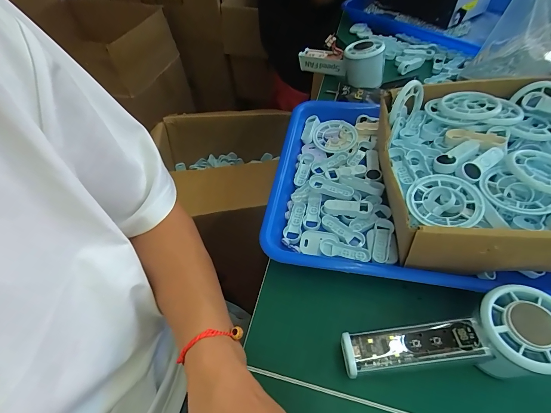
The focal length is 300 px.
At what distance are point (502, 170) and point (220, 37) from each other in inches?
46.77

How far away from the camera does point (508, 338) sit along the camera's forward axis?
0.653 ft

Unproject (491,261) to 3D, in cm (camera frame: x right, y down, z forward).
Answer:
(17.5, 4.4, 23.9)

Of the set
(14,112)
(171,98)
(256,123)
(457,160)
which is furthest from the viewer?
(171,98)

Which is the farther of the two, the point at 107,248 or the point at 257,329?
the point at 257,329

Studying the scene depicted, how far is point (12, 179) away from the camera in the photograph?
0.167 metres

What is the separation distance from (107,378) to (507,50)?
0.538m

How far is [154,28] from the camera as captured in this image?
1073mm

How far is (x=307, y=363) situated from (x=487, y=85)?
1.084 ft

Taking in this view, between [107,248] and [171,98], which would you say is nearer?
[107,248]

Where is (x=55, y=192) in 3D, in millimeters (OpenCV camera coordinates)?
(-138, -9, 186)

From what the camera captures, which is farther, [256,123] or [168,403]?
[256,123]

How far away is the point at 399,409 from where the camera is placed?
0.226 m

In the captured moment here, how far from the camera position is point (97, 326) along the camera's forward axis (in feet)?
0.706

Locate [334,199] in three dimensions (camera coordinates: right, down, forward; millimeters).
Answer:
(65, -8, 327)

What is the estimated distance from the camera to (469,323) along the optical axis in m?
0.216

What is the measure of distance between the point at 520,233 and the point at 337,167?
0.642 feet

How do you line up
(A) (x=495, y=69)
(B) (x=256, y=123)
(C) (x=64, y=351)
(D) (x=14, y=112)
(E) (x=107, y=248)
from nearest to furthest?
(D) (x=14, y=112) < (C) (x=64, y=351) < (E) (x=107, y=248) < (A) (x=495, y=69) < (B) (x=256, y=123)

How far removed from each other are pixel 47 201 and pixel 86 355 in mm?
111

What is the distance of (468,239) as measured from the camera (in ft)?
0.725

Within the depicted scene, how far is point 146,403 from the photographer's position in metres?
0.276

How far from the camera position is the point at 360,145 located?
38.4 cm

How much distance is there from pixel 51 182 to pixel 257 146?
2.340ft
